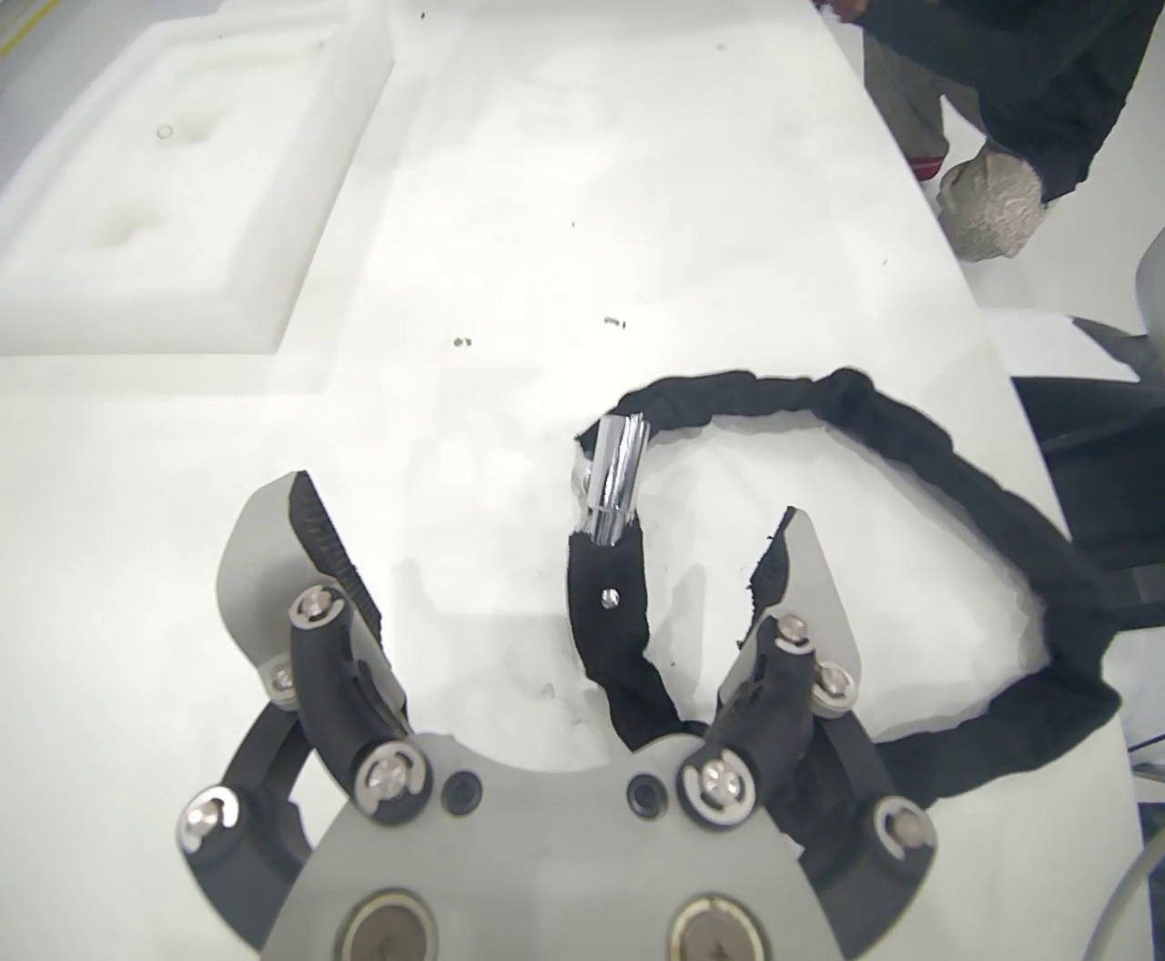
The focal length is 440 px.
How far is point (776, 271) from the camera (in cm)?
23.8
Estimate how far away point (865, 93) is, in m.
0.30
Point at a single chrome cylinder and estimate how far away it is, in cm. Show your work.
Location: (613, 479)
Edge pixels: (602, 545), (626, 417)
Size in the image = sqrt((626 - 602)**2 + (545 - 417)**2) = 130 px
True size ~ 4.6 cm
Depth = focal length * true size / size in the image = 440 * 4.6 / 130 = 15.6 cm
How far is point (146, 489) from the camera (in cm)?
19.6
